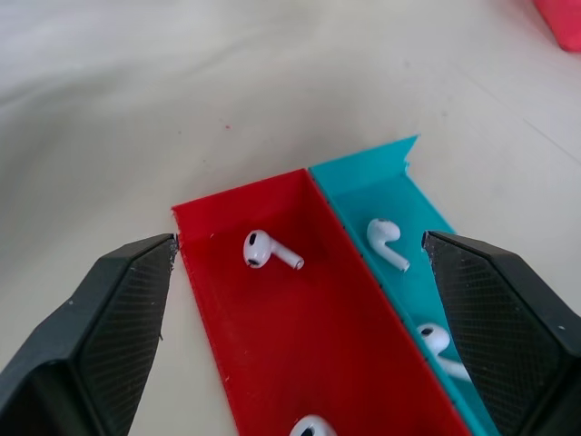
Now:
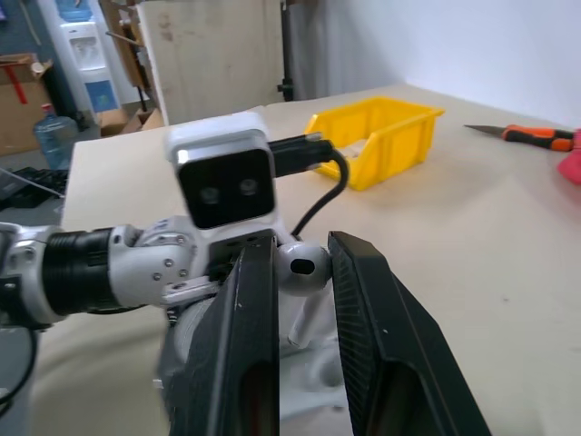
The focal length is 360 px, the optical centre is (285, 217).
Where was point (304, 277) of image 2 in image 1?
moved
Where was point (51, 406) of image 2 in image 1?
out of view
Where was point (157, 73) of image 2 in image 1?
out of view
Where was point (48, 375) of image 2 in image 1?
out of view
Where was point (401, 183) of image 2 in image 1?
out of view
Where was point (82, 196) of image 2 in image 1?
out of view
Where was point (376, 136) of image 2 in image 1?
out of view
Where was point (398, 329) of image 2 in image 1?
on the gripper
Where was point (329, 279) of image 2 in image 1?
on the gripper
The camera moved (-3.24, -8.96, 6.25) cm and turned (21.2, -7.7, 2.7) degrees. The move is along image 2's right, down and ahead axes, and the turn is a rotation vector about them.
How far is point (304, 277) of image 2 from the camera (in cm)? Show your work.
Match in image 1: it moved, so can't triangulate
Estimated depth ≈ 9.8 cm
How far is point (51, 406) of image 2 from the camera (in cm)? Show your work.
Match in image 1: out of view, so can't triangulate
Estimated depth ≈ 24.6 cm
